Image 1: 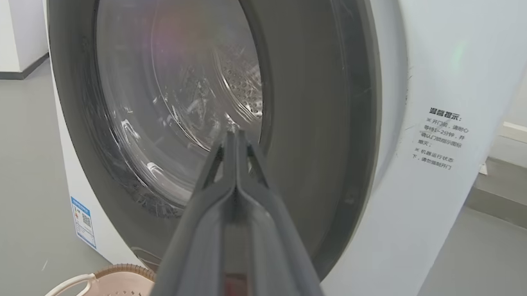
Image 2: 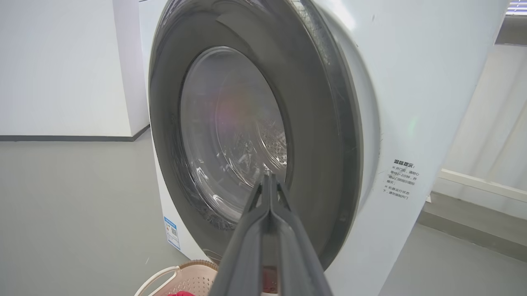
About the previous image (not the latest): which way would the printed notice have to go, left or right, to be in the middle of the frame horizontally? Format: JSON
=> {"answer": "left"}
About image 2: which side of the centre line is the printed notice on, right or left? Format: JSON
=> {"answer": "right"}
